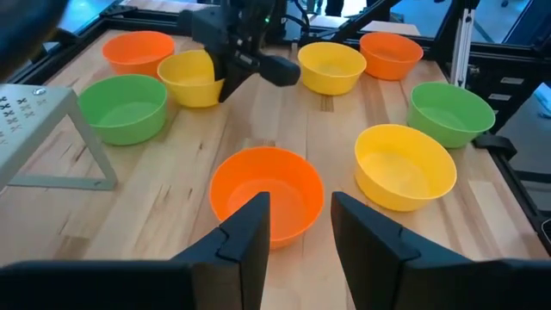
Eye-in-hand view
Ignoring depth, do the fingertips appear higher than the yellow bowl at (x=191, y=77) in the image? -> No.
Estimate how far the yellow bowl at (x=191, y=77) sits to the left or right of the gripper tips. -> Should be 16.3 centimetres left.
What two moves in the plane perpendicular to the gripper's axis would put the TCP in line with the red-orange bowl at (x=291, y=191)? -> Shift 0.6 centimetres right and 10.3 centimetres down.
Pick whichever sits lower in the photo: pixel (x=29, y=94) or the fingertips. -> The fingertips are lower in the photo.
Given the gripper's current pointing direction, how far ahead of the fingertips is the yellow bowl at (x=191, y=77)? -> Still 41.0 centimetres.
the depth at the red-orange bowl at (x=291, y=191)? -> I'd estimate 34.8 centimetres.
